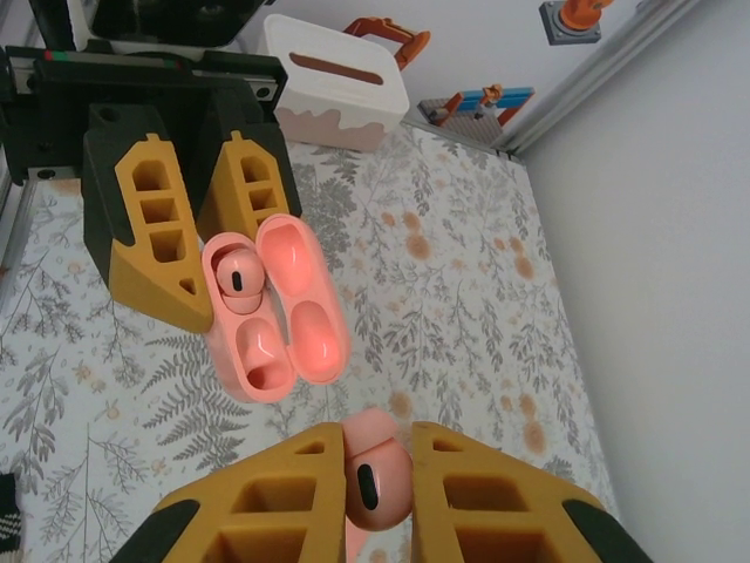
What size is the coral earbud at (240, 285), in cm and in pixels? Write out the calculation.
Physical span ≈ 2.2 cm
Edges: (240, 249), (240, 313)
Apparent span = 313 − 249 = 64 px
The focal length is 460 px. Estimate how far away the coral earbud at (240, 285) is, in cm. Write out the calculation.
Distance = focal length × physical span / apparent span = 460 × 2.2 / 64 = 15.8 cm
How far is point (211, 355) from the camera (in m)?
0.166
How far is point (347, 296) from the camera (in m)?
0.547
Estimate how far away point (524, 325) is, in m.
0.677
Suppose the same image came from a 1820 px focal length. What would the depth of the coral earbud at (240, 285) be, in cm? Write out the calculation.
Distance = focal length × physical span / apparent span = 1820 × 2.2 / 64 = 62.6 cm
